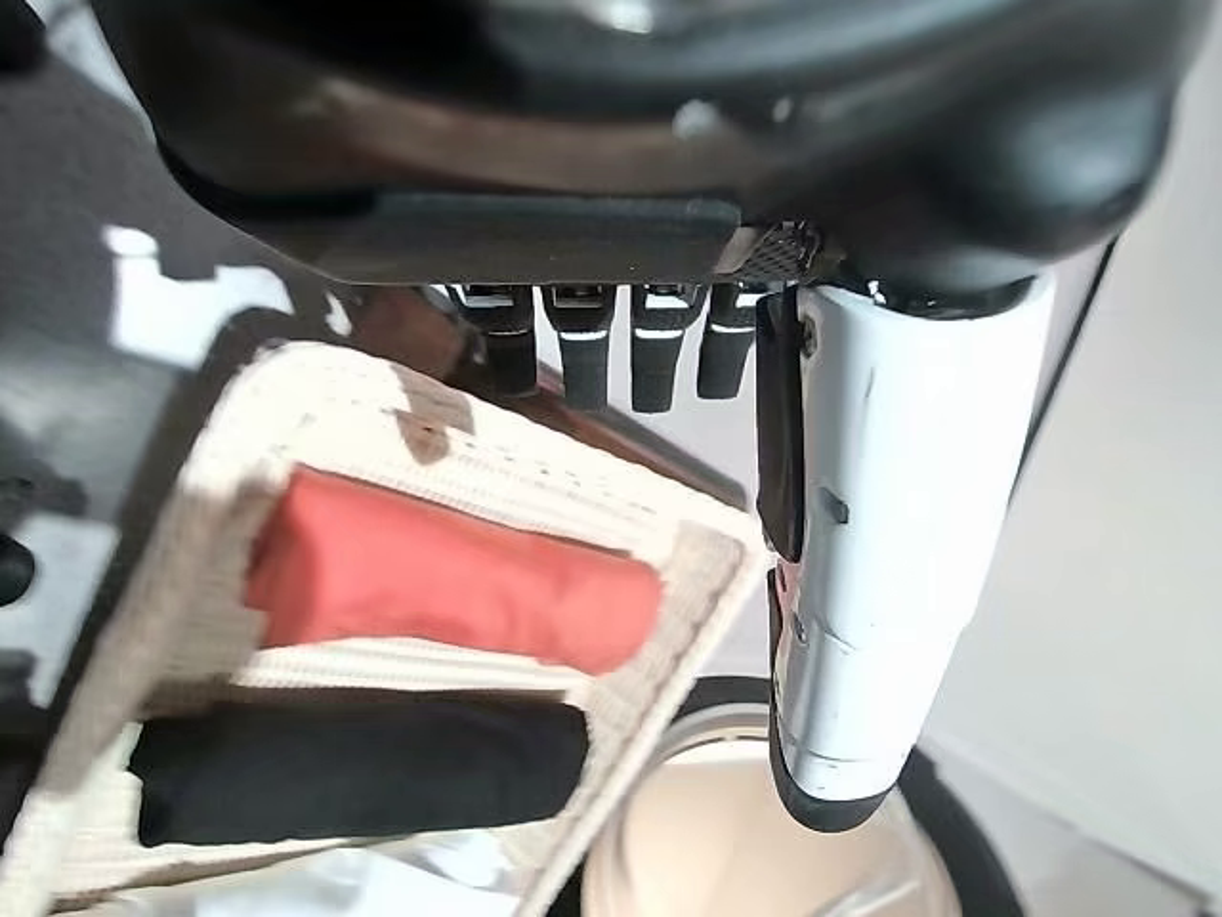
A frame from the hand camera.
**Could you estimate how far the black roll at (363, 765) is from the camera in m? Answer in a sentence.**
The black roll at (363, 765) sits 0.300 meters from the camera.

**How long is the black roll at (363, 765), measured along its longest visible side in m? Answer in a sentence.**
A ruler laid along the black roll at (363, 765) would read about 0.232 meters.

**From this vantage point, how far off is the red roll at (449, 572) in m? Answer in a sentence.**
The picture puts the red roll at (449, 572) at a depth of 0.293 meters.

